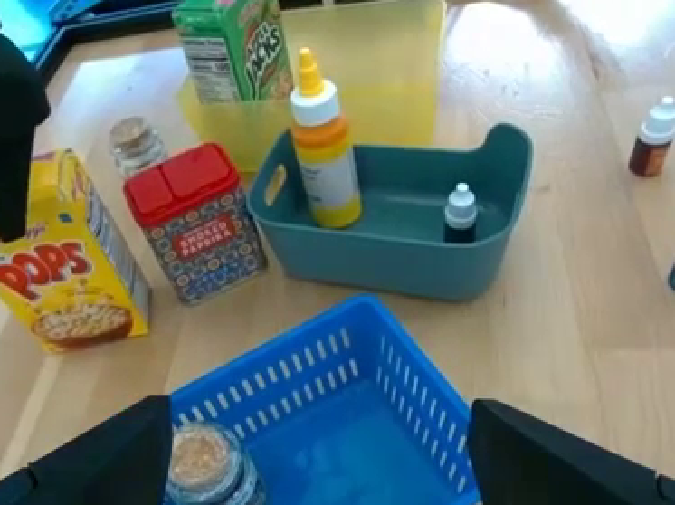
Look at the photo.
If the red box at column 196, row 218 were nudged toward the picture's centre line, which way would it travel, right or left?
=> right
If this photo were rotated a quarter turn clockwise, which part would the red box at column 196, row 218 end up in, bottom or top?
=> top
